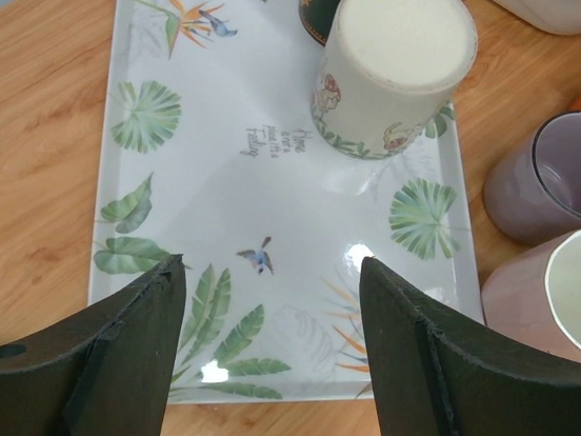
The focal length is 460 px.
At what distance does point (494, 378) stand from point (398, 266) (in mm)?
327

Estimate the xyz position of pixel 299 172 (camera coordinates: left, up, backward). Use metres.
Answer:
(-0.008, 0.040, -0.398)

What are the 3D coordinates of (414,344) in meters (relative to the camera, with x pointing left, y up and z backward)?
(-0.025, -0.026, -0.095)

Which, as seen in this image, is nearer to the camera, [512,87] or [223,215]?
[223,215]

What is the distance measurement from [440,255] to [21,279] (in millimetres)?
345

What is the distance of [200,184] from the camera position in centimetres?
38.7

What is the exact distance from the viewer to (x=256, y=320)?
0.361m

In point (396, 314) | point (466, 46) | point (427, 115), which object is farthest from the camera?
point (427, 115)

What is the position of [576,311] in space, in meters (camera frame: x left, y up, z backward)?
(-0.202, -0.066, -0.327)

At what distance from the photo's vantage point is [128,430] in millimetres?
89

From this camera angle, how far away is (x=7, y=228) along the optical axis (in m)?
0.369

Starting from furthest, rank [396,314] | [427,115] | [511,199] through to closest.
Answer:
[511,199] → [427,115] → [396,314]

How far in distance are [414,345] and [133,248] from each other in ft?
1.030

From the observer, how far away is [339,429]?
1.144 ft

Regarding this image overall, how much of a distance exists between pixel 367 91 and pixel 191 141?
0.164m

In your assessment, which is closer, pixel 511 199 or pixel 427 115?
pixel 427 115

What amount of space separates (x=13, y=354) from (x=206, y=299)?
0.297 metres

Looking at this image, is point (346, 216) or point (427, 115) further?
point (346, 216)

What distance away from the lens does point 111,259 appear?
364 mm

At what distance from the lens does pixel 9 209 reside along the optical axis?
0.373m

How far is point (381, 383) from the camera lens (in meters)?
0.121

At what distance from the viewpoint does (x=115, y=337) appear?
81 mm

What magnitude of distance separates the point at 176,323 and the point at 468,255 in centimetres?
31.1
